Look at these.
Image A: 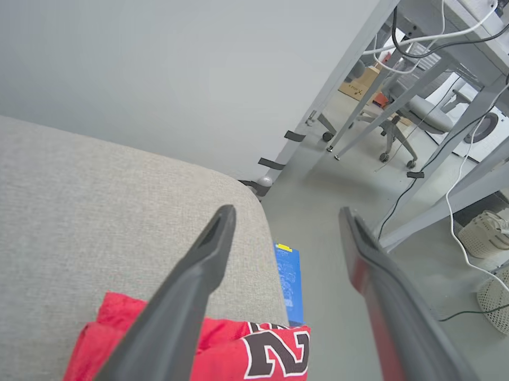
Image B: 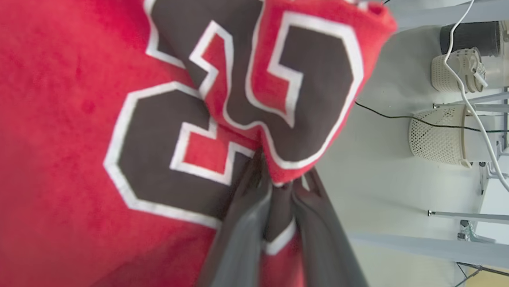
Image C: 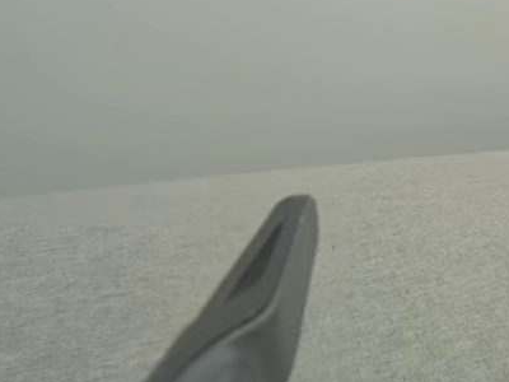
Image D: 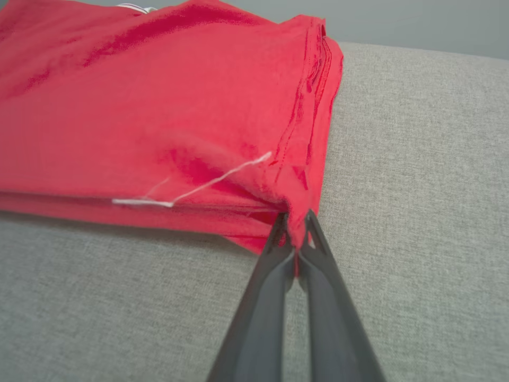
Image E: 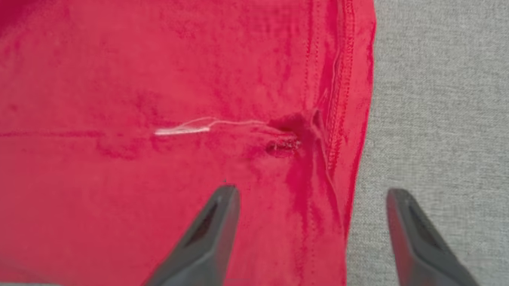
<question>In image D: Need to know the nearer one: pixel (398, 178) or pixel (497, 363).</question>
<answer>pixel (497, 363)</answer>
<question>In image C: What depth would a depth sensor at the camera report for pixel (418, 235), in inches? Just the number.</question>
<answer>12.1</answer>
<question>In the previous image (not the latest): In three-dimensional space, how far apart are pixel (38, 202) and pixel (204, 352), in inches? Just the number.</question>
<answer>5.0</answer>
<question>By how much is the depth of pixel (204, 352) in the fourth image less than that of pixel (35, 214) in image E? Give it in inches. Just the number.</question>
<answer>2.2</answer>
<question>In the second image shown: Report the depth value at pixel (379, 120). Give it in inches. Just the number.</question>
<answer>53.3</answer>
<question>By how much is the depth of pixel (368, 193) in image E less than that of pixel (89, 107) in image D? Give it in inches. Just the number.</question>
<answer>1.4</answer>
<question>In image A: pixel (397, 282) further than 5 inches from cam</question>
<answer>No</answer>
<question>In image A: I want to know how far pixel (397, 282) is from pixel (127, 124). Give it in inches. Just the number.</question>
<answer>21.7</answer>
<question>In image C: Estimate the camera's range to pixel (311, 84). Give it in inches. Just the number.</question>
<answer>22.5</answer>
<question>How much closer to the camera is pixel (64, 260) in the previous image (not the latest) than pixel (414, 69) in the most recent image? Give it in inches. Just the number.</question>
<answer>1.2</answer>
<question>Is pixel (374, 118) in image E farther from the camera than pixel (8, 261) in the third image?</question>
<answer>No</answer>
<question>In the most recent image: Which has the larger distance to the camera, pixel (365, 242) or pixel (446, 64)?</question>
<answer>pixel (446, 64)</answer>
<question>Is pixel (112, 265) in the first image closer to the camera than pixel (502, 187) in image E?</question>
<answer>No</answer>
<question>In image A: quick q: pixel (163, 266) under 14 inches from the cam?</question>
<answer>Yes</answer>
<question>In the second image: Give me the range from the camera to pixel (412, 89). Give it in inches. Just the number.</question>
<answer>62.7</answer>
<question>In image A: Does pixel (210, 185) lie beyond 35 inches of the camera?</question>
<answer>No</answer>
